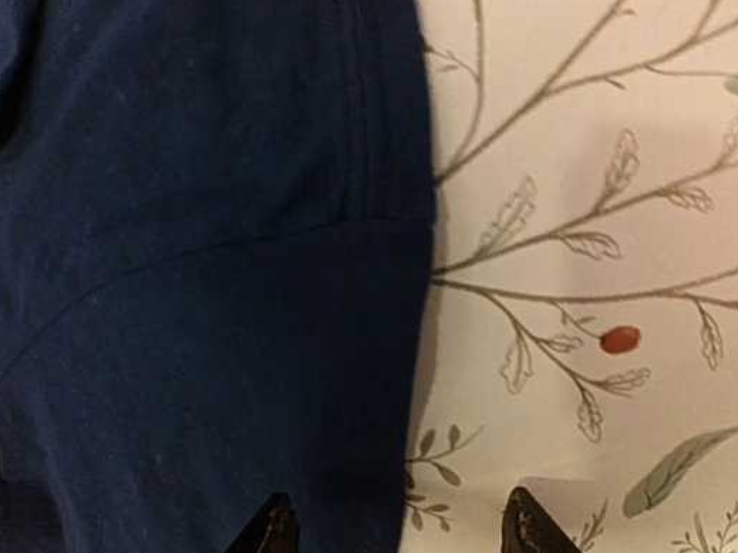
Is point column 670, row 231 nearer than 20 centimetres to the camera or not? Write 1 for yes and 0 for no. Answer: 1
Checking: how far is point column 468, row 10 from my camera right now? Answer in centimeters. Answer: Approximately 8.4 centimetres.
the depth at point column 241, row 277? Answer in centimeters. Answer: I'd estimate 9.9 centimetres.
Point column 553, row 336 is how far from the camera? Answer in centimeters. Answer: It's roughly 8.8 centimetres from the lens.
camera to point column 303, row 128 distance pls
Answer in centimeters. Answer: Roughly 9.1 centimetres.
